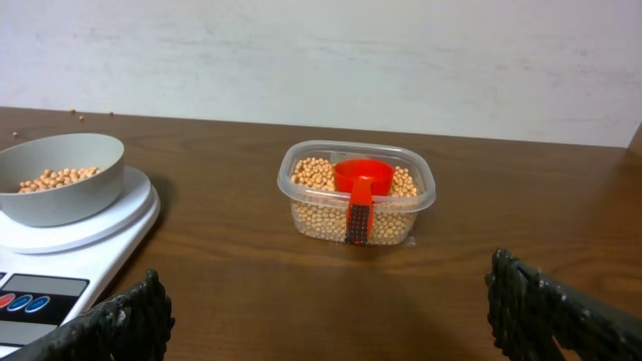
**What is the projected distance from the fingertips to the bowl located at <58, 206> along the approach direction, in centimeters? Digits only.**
17.0

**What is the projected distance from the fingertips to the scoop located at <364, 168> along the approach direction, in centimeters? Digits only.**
26.2

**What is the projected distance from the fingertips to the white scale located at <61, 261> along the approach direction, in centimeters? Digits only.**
15.3

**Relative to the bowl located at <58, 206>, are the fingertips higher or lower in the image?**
lower

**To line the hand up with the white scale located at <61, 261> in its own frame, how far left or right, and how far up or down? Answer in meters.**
left by 0.226; down by 0.112

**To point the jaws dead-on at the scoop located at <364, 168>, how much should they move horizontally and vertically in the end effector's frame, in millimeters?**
right by 50; down by 69

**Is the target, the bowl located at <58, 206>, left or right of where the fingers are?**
left

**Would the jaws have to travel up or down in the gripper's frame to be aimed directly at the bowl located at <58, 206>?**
down

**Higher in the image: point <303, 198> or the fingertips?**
point <303, 198>

